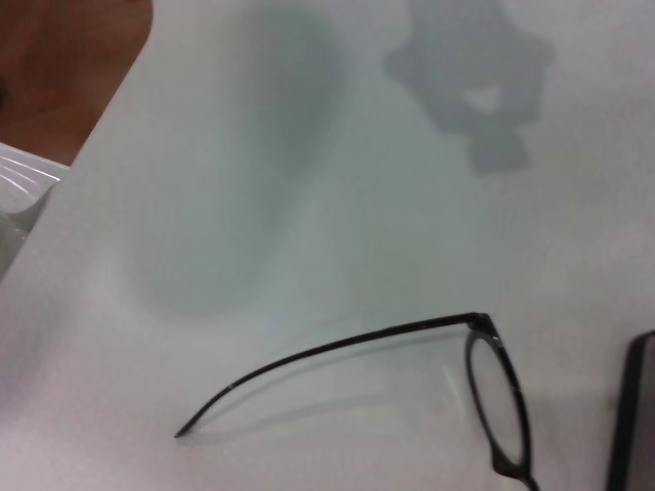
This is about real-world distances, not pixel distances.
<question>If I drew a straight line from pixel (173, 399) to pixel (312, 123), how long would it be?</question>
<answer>Just about 17.0 centimetres.</answer>
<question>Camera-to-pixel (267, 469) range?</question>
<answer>I'd estimate 29.3 centimetres.</answer>
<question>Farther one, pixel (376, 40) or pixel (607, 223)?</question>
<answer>That would be pixel (376, 40).</answer>
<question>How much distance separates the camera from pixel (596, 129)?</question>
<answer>Roughly 35.8 centimetres.</answer>
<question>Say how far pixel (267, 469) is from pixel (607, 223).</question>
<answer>21.7 centimetres</answer>
